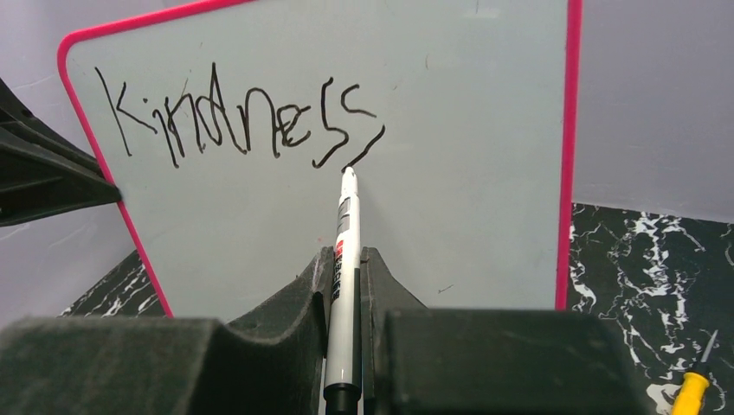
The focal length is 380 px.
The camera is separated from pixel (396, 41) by 180 mm.
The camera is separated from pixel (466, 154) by 194 mm.
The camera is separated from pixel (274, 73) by 203 mm.
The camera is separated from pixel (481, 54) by 173 mm.
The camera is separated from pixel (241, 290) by 277 mm.
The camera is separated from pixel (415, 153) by 201 mm.
